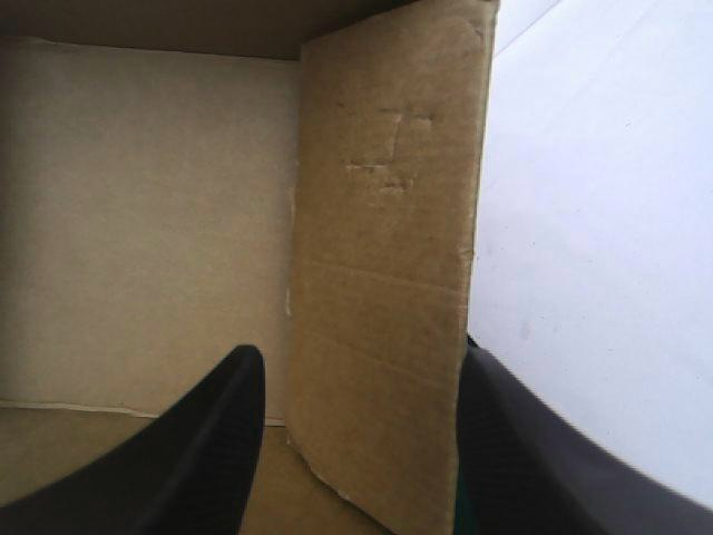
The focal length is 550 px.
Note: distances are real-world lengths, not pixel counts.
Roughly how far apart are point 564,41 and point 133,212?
231 mm

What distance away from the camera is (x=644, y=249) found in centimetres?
27.7

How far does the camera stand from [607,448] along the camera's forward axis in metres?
0.28

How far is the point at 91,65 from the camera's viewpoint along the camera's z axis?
0.900ft

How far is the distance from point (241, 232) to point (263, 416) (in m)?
0.16

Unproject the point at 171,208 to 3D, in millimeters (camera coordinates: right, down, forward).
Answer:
(-91, -16, 274)

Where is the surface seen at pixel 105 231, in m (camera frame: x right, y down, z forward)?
(-0.124, -0.005, 0.275)

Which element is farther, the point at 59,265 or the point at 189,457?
the point at 59,265

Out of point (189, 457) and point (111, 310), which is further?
point (111, 310)

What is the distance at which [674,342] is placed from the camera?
27.6cm

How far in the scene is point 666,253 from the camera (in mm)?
277

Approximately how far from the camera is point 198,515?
0.253 ft

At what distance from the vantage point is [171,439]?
0.266 feet

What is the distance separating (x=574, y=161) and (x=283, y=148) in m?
0.15

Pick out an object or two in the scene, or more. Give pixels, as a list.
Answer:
- upright panel (384, 256)

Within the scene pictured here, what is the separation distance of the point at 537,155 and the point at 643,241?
0.07 m

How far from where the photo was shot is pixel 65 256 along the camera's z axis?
0.906ft
